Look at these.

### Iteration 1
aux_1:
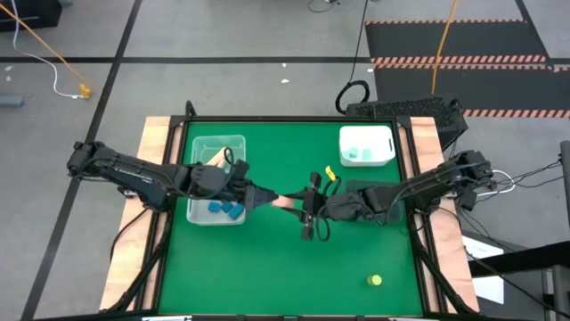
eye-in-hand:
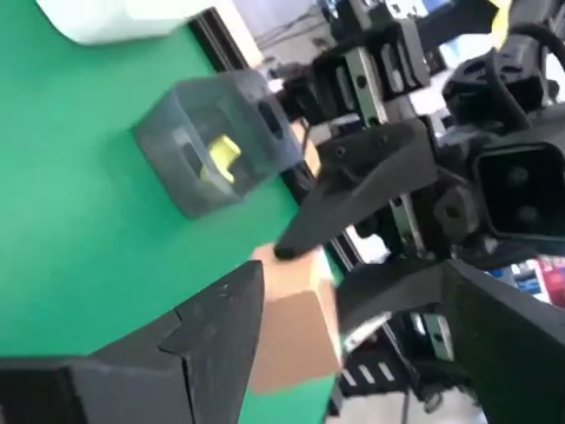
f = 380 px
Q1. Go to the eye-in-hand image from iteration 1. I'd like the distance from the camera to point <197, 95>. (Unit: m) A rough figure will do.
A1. about 0.46 m


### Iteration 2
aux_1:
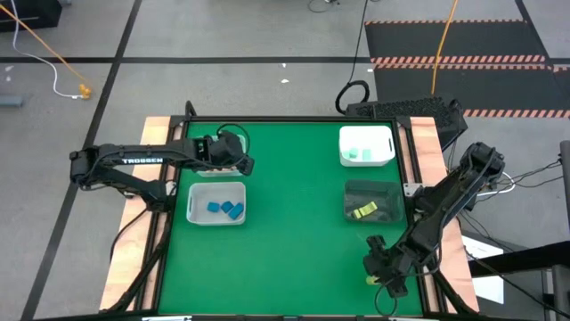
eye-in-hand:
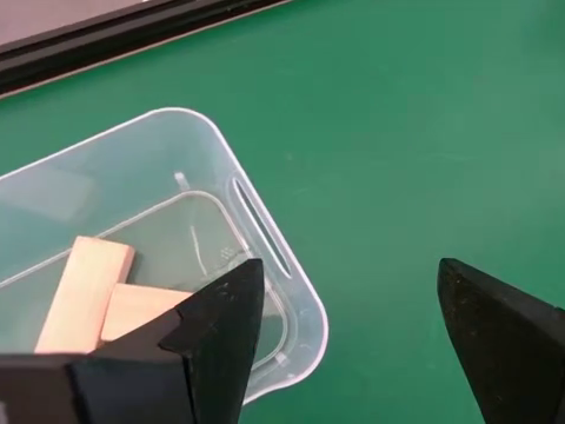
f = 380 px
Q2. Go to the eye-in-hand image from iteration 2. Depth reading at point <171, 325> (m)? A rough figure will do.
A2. about 0.07 m


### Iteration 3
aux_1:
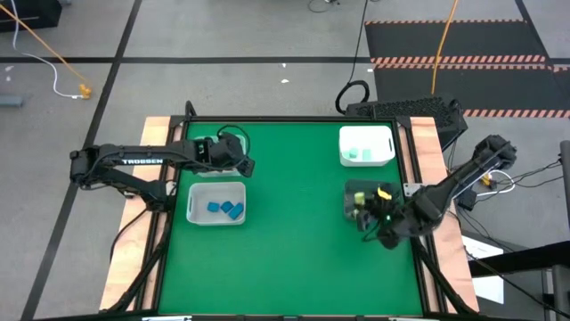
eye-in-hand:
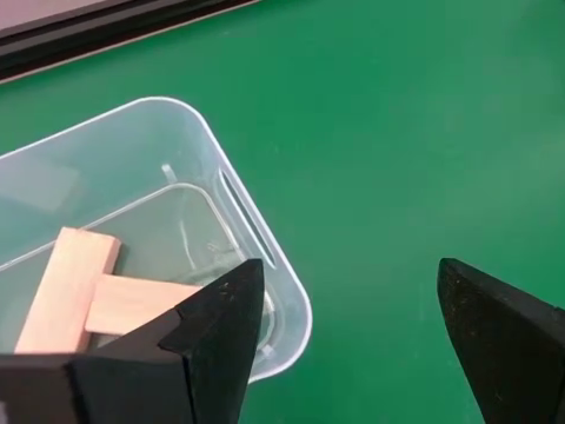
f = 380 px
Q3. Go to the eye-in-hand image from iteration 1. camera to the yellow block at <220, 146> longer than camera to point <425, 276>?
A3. yes

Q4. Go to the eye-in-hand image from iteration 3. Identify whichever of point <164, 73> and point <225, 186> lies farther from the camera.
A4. point <164, 73>

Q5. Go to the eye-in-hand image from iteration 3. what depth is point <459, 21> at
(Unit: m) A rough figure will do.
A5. about 0.32 m

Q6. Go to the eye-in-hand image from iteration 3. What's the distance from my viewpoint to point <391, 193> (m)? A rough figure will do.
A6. about 0.27 m

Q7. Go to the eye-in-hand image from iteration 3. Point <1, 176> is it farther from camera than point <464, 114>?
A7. no

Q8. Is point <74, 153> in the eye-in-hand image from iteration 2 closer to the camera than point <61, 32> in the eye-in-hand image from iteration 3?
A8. yes

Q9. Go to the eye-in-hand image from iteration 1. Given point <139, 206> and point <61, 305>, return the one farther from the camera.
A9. point <139, 206>

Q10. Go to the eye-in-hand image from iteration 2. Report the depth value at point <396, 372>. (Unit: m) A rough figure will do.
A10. about 0.23 m

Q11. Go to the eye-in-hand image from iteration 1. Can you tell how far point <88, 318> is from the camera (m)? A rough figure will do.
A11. about 0.32 m

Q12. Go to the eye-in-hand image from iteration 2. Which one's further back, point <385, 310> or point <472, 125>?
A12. point <472, 125>

